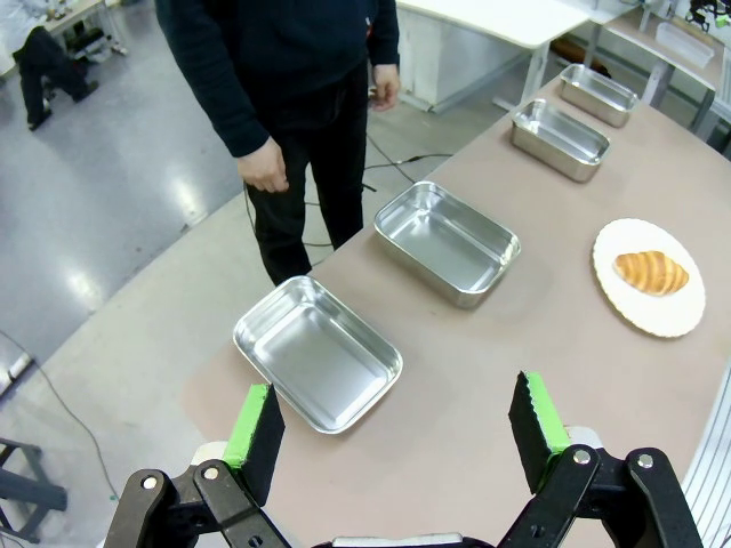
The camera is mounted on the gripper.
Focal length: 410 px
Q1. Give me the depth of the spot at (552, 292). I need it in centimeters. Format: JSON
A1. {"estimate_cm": 55.5}

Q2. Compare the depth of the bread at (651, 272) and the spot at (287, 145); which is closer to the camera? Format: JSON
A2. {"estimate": "bread at (651, 272)"}

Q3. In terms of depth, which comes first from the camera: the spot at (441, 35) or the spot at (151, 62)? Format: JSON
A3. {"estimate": "spot at (441, 35)"}

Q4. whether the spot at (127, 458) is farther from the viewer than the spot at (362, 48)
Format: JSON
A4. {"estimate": true}

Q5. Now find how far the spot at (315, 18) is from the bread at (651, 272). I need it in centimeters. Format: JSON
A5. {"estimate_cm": 68.3}

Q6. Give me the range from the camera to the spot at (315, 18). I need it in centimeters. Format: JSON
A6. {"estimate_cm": 60.9}

